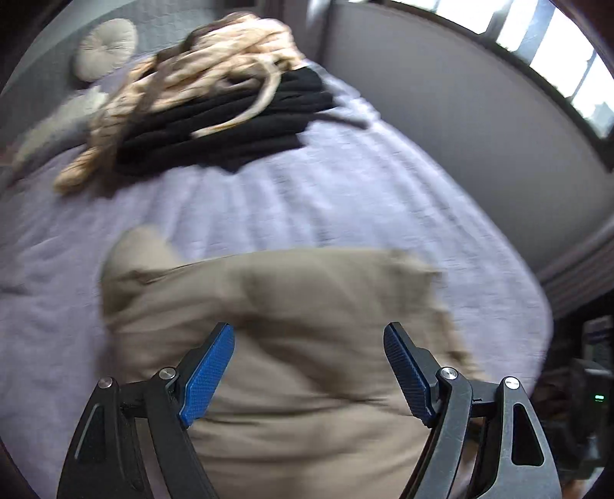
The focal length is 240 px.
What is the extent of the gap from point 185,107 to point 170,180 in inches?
7.19

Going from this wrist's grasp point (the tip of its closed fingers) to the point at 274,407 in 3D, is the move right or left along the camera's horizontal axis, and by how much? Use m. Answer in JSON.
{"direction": "left", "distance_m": 0.033}

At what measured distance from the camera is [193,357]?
81mm

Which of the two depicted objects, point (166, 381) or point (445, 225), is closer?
point (166, 381)

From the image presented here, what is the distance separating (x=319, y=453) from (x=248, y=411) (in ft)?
0.258

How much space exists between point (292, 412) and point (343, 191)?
335 millimetres

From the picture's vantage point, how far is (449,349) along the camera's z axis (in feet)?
0.806

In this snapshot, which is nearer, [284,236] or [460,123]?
[284,236]

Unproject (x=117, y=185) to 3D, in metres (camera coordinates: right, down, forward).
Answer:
(-0.428, -0.168, 0.378)

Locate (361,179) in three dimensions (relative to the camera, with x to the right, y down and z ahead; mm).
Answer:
(94, -147, 405)

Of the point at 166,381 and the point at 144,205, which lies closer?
the point at 166,381

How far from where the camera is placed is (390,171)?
427 millimetres

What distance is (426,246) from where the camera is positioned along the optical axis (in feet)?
1.135

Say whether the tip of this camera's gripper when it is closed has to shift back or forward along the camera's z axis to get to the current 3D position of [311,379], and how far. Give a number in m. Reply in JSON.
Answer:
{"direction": "forward", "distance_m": 0.078}

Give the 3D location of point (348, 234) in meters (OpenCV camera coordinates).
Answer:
(0.058, -0.039, 0.350)

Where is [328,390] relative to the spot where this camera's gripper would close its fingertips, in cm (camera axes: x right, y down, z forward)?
(1.9, 9.2, 7.5)

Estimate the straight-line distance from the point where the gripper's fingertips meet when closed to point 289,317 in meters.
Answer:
0.096

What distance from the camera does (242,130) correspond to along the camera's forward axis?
0.409 m

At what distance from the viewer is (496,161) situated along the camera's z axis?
2.056 ft

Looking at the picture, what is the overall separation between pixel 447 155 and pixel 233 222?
3.066 ft

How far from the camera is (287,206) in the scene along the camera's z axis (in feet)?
1.205

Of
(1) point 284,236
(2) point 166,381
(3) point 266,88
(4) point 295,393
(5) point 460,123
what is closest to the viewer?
(2) point 166,381

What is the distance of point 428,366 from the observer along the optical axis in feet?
0.249

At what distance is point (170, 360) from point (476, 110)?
1.090 meters

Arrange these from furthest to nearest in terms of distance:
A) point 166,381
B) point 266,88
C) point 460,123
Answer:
point 460,123
point 266,88
point 166,381

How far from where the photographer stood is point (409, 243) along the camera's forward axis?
34.9 cm

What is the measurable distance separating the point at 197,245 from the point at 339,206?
0.753 feet
